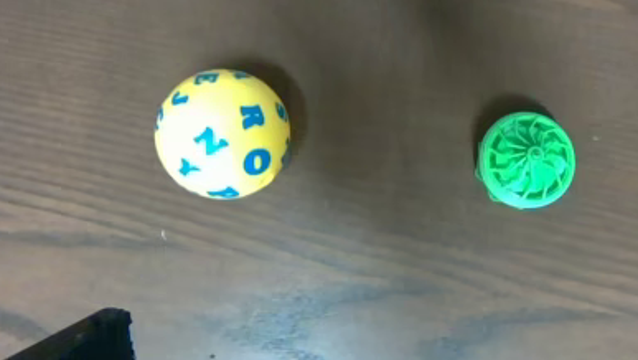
Operator: How far back from the lens is the surface at (521, 23), in mm? Use a full sentence.
Robot: From where the picture was taken, the surface at (521, 23) is about 308 mm away.
Operator: What's the straight distance from the surface at (129, 354) over to the surface at (7, 220), in mm? Use a full sentence.
Robot: The surface at (7, 220) lies at a distance from the surface at (129, 354) of about 257 mm.
Operator: Quick sanity check: the surface at (434, 134) more than 180 mm out from the camera? Return a boolean.
Robot: true
Operator: Which one is farther, camera-wise: the surface at (129, 354) or the surface at (612, 76)? Use a full sentence.
Robot: Measured from the camera, the farther of the surface at (129, 354) and the surface at (612, 76) is the surface at (612, 76).
Operator: What distance is the surface at (292, 273) from the camera at, in mm? Use a full sentence.
Robot: The distance from the camera to the surface at (292, 273) is 303 mm.
Operator: What distance is the surface at (7, 220) from the camera at, in mm? Use a full sentence.
Robot: The camera is separated from the surface at (7, 220) by 319 mm.
Operator: Depth of the surface at (516, 251) from the viewer, in mm? Use a full sentence.
Robot: The camera sees the surface at (516, 251) at a depth of 294 mm.
